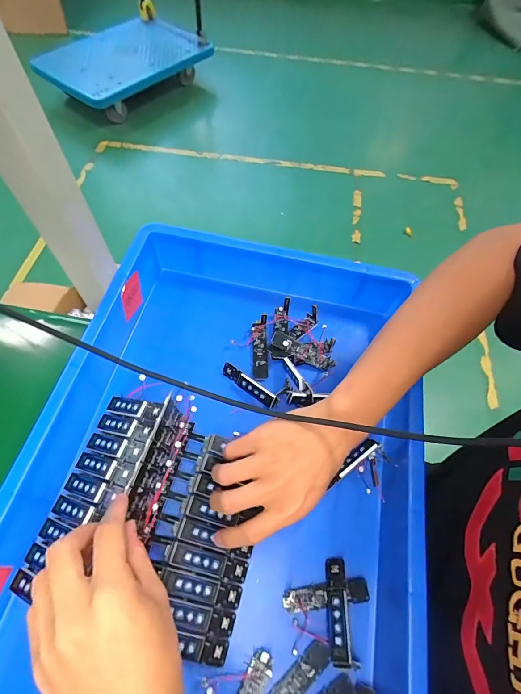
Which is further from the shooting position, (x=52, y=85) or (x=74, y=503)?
(x=52, y=85)

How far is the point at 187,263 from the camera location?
0.49 m

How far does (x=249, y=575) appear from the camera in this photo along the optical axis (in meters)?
0.34

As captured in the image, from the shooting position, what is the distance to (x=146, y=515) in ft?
1.10

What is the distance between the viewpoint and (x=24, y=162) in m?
0.27

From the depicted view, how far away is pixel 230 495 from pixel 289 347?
0.643 feet

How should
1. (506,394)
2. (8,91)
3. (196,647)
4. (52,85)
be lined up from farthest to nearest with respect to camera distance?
(52,85) → (506,394) → (196,647) → (8,91)

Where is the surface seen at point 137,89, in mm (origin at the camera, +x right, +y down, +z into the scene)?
(-679, -1418, 1932)

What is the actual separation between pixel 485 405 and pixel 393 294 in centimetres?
105.3

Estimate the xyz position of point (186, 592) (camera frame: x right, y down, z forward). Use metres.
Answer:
(-0.065, 0.216, 0.308)

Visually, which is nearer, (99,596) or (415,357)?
(99,596)

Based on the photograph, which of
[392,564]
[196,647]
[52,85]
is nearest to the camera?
[196,647]

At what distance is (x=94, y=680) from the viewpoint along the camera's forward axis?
188 mm

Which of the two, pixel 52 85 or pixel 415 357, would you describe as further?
pixel 52 85

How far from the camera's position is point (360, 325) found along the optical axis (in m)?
0.48

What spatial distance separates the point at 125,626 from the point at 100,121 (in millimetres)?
2540

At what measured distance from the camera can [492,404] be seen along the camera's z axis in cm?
124.4

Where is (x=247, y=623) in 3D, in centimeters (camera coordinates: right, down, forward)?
(-1.2, 25.1, 31.8)

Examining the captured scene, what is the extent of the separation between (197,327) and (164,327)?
0.136 ft

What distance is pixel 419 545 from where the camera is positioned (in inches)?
11.68

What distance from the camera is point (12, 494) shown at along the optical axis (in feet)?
0.98

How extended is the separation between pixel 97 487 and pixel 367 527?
0.27 meters

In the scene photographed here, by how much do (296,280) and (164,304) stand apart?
180 millimetres
